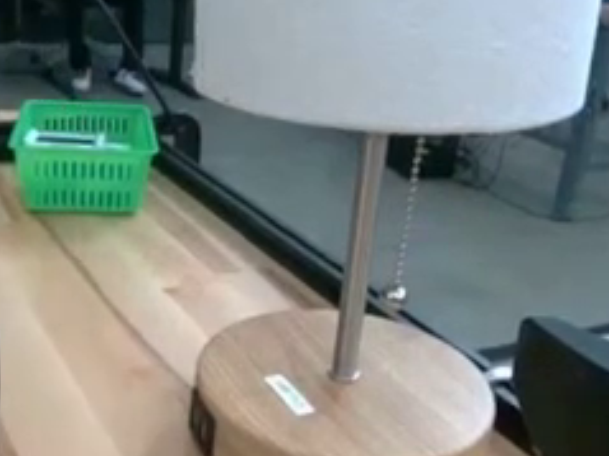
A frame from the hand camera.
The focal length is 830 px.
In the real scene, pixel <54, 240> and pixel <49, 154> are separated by seven centimetres, point to point.
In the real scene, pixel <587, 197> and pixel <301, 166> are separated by one hundred twenty-three centimetres, point to point.
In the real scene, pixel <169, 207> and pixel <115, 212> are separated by five centimetres, point to point.
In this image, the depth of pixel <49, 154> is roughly sixty-one centimetres.
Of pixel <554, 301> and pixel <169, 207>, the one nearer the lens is pixel <169, 207>.
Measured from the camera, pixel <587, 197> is three hundred seventy-six centimetres away.
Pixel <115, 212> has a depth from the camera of sixty-five centimetres.
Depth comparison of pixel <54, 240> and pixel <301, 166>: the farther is pixel <301, 166>.
